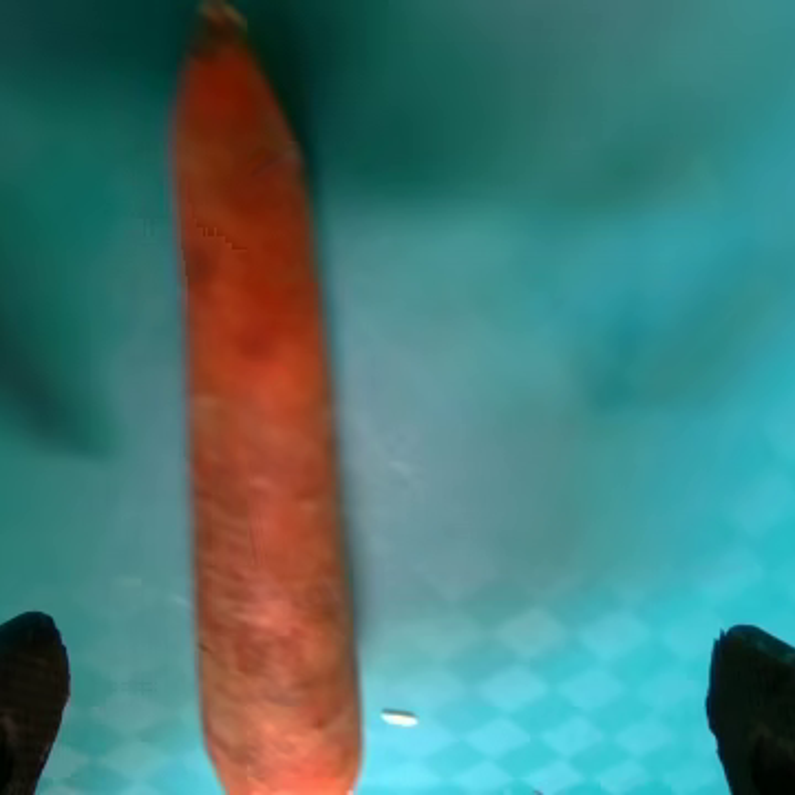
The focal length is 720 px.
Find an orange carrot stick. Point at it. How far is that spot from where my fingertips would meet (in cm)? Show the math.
Where the fingertips would meet: pixel (383, 654), depth ~ 9.5 cm
Orange carrot stick: pixel (279, 681), depth ~ 11.0 cm
Forward = object depth - fingertip depth = 11.0 - 9.5 = 1.5 cm
Right of the fingertips ~ -1.6 cm
Down from the fingertips ~ 0.9 cm
Straight-line distance = sqrt(forward**2 + right**2 + down**2) = sqrt(1.5**2 + (-1.6)**2 + 0.9**2) = 2.4 cm
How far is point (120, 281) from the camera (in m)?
0.10
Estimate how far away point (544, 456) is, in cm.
12.1
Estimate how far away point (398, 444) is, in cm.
11.7
